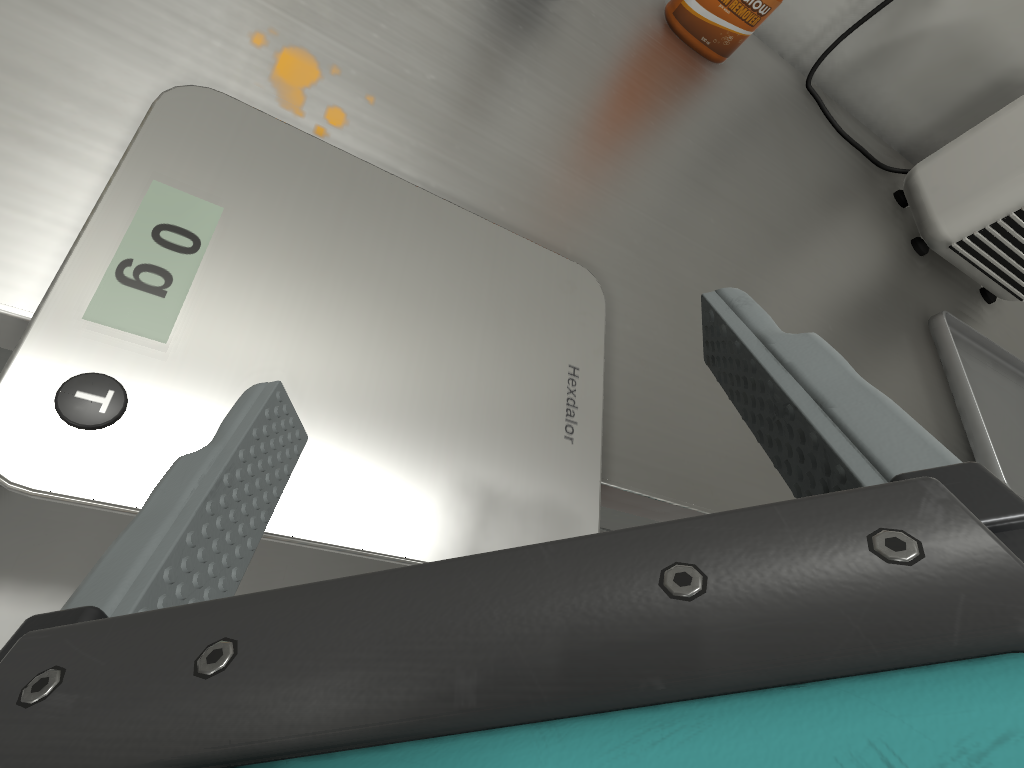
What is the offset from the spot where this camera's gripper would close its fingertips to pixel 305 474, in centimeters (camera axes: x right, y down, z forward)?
(-6.7, 3.5, 4.6)

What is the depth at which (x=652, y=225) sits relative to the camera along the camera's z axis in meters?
0.40

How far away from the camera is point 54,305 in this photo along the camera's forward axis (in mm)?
177

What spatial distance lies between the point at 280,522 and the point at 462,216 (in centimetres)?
16.4

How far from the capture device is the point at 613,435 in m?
0.30

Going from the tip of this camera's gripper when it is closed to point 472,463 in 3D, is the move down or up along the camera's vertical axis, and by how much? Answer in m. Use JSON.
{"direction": "down", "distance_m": 0.036}

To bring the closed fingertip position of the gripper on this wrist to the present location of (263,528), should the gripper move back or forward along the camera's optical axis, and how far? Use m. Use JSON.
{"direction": "back", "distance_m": 0.022}

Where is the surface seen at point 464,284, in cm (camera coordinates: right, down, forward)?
(-2.2, -4.6, 26.3)

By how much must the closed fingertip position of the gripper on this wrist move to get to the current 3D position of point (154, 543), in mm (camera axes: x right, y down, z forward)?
(-58, 32, -51)

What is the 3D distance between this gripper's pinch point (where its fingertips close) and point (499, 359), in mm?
106

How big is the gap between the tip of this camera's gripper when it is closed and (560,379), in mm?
124

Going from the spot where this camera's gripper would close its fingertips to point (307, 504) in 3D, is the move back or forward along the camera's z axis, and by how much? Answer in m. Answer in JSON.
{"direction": "forward", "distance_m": 0.043}

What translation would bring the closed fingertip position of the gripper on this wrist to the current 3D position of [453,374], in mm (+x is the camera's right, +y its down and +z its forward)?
(-20, 0, 91)

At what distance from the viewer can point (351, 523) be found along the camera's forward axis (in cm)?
20.0

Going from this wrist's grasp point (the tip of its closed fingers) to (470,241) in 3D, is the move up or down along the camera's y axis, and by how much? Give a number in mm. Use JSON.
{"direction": "up", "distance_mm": 65}

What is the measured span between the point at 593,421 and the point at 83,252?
209 mm

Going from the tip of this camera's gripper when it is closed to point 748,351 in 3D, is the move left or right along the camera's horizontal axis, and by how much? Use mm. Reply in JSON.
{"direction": "right", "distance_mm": 53}

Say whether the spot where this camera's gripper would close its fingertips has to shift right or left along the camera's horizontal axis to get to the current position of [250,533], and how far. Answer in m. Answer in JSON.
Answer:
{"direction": "left", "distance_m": 0.052}

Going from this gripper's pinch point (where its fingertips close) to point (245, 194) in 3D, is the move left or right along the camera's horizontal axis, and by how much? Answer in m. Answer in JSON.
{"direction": "left", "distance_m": 0.099}

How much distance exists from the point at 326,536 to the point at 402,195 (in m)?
0.15
